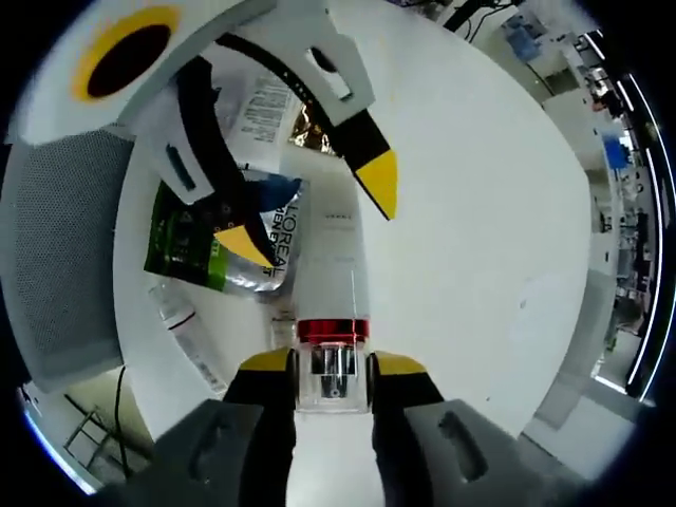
For the log: distance between the blue sachet at pixel 277,227 and point 289,287? (Unit: mm)
55 millimeters
So is the blue sachet at pixel 277,227 further from the camera than 80 millimeters, would you say? (yes/no)
yes
ok so point 289,287 and point 412,332, which one is further away from the camera in this shot
point 412,332
the camera and point 399,232 more than 500 millimeters apart? (yes/no)
no
Next: point 322,257 or point 165,365, which is closer to the camera?
point 322,257
Point 499,283 — depth? (Unit: mm)
255 millimeters
